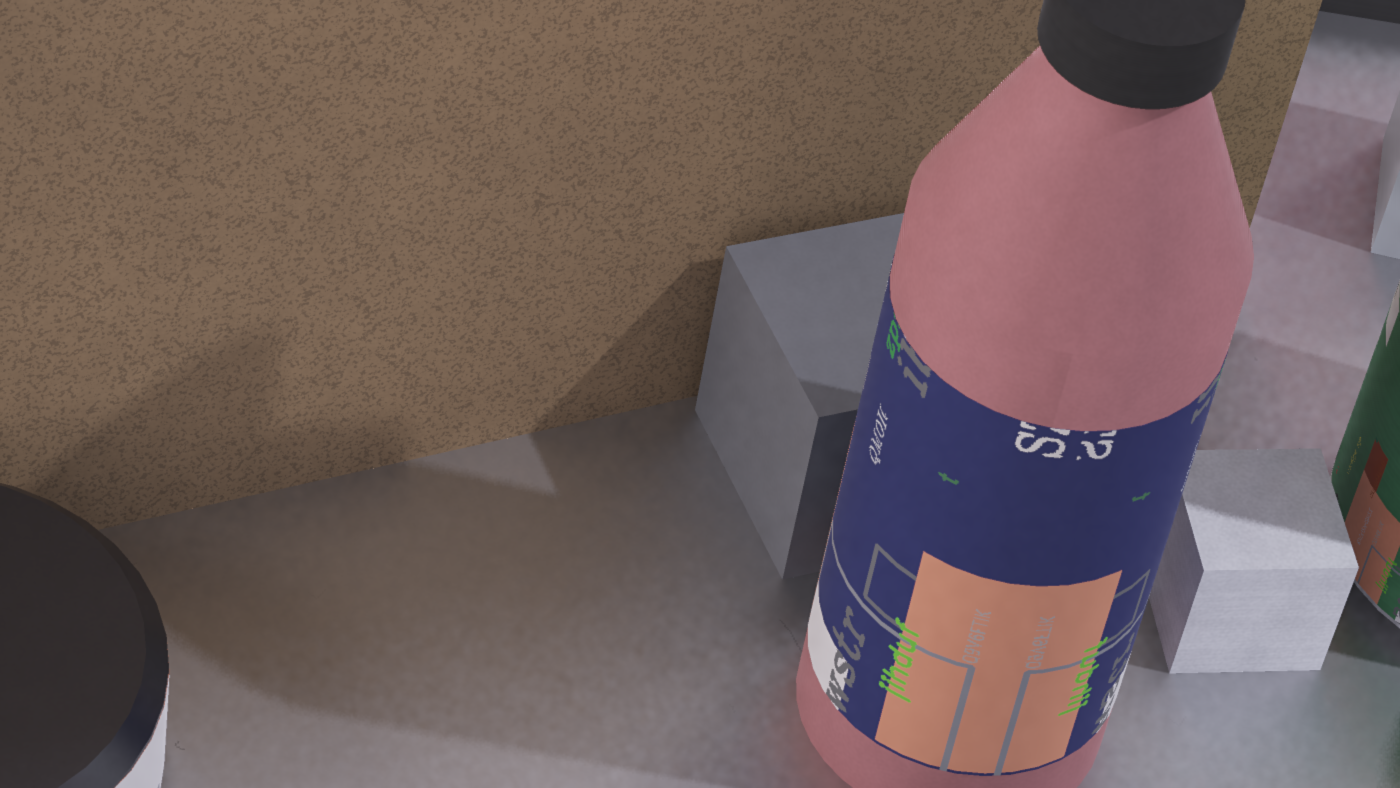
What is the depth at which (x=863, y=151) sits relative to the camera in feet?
2.52

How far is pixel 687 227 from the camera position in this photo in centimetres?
76.3

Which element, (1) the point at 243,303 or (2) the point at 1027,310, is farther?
(1) the point at 243,303

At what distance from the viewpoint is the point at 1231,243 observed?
0.66 m

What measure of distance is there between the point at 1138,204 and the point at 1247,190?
191 millimetres

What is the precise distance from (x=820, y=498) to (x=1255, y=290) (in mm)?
131

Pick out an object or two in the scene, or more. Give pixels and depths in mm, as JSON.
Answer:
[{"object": "cube", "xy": [1253, 564], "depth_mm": 749}]

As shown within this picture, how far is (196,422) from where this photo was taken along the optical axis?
0.75 m

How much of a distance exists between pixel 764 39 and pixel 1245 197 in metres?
0.14

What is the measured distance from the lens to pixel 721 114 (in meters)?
0.74

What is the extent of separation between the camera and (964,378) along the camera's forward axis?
661 millimetres

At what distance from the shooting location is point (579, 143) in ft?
2.41

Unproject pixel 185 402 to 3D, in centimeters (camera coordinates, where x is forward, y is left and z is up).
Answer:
(74.1, 9.3, -0.2)

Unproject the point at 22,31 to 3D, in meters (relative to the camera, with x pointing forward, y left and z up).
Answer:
(0.661, 0.109, 0.058)

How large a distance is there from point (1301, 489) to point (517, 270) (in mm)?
151

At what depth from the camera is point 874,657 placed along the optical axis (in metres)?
0.71

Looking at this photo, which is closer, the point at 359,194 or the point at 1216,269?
the point at 1216,269

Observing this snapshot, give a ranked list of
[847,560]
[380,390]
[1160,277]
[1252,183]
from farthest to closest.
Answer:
[1252,183] → [380,390] → [847,560] → [1160,277]
